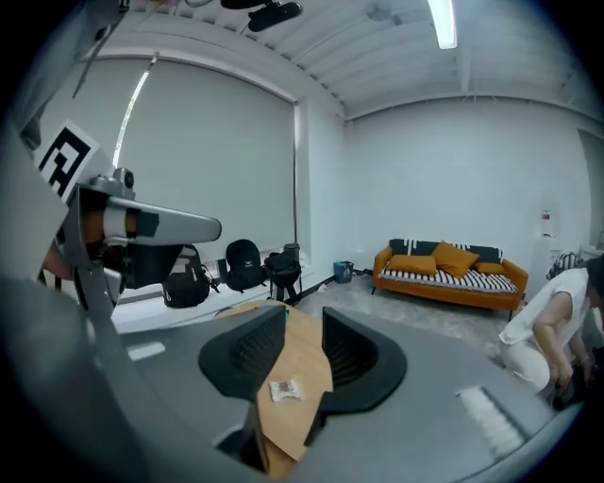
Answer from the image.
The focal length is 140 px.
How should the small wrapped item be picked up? Pinch it gently by its sides.
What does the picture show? A fisheye view past a gripper's black jaws shows a small wrapped item on a brown surface, in a white room with an orange sofa, black backpacks and a person bending over at the right.
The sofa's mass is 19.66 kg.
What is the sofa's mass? The sofa's mass is 19.66 kg.
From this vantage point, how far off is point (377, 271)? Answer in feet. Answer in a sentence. From the viewpoint of this photo, point (377, 271) is 5.0 ft away.
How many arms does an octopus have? Eight arms.
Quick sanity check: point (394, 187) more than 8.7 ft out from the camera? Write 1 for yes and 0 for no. 0
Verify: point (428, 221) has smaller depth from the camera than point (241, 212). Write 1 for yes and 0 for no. 0
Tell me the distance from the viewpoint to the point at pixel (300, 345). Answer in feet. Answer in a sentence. The range from the camera to the point at pixel (300, 345) is 1.7 ft.
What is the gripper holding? Nothing; its jaws are open.
